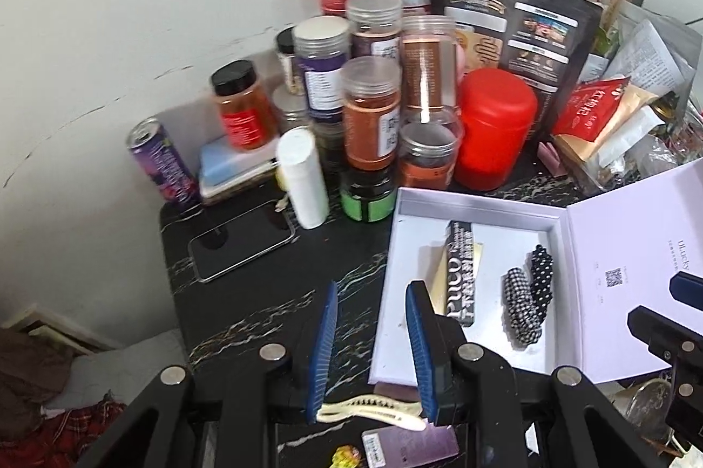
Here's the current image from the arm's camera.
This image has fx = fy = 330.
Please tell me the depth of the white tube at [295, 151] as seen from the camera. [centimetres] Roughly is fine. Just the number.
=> 34
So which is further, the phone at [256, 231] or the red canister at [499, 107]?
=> phone
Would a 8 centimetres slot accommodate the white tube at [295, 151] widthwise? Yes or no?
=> Yes
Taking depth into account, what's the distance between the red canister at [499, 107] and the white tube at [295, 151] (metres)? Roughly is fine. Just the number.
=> 0.23
